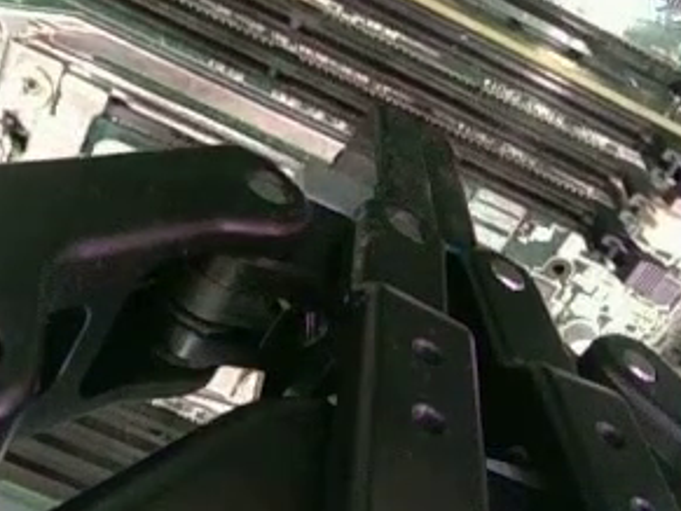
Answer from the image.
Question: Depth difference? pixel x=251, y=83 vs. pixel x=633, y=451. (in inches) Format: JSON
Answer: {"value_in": 3.5}

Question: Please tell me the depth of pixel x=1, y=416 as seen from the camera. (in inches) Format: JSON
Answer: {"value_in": 2.7}

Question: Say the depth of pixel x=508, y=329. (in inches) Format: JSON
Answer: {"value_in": 4.5}

